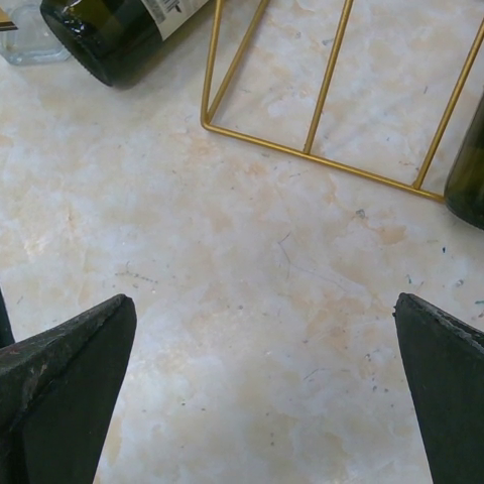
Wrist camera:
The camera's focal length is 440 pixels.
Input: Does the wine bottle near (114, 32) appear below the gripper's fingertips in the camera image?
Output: no
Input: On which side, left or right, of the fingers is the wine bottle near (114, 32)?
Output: left
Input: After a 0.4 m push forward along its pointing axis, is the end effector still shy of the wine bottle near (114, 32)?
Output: no
